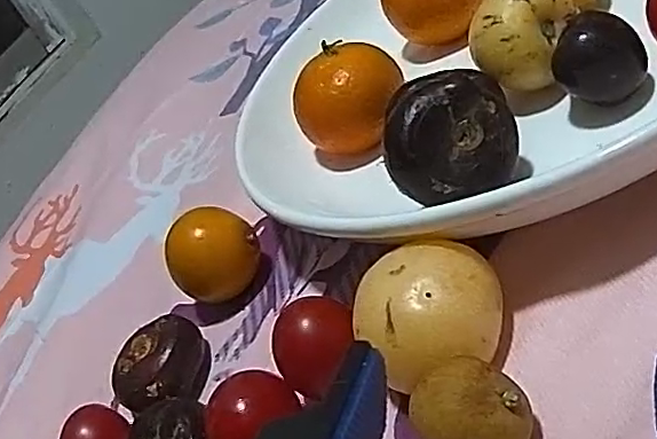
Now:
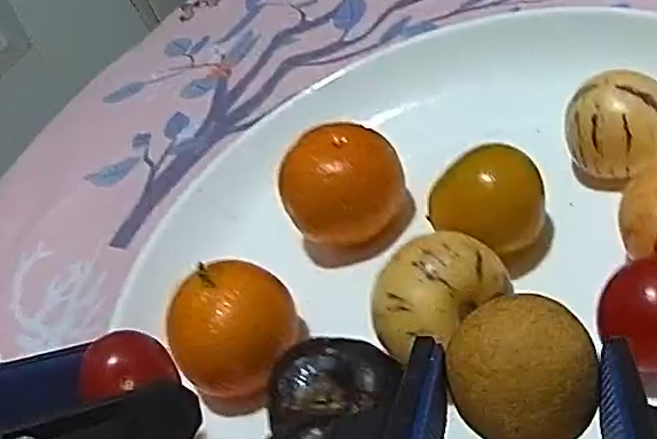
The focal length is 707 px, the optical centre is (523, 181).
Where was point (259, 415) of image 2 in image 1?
[376, 165]
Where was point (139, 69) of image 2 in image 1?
[225, 1]
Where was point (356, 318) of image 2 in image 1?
hidden
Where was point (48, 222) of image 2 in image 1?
[158, 116]
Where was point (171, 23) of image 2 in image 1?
out of view
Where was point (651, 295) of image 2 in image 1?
out of view
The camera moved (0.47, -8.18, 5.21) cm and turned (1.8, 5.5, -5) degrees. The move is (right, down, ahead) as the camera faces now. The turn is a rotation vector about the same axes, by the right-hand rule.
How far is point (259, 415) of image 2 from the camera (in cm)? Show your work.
In image 1: (376, 165)
Lens distortion: too large to triangulate
Depth ≈ 21.3 cm
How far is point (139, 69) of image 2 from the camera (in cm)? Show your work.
In image 1: (225, 1)
Lens distortion: too large to triangulate
Depth ≈ 54.1 cm
